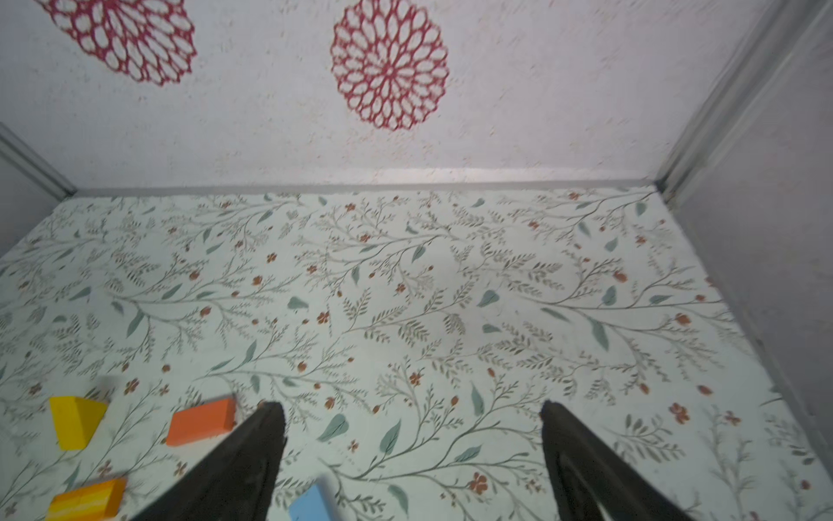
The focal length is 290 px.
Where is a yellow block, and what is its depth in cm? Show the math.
Position in the image: (76, 413)
Endpoints: (78, 397), (78, 449)
Size in pixels = 449 - 397 = 52 px
True size ~ 5.4 cm
Depth = focal length * true size / size in pixels = 290 * 5.4 / 52 = 30.1 cm
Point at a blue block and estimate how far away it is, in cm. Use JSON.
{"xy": [310, 500], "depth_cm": 26.1}
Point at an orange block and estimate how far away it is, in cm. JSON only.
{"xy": [201, 422], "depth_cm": 31.0}
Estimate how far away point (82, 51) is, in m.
0.430
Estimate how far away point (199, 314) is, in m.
0.404
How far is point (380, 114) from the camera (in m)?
0.471
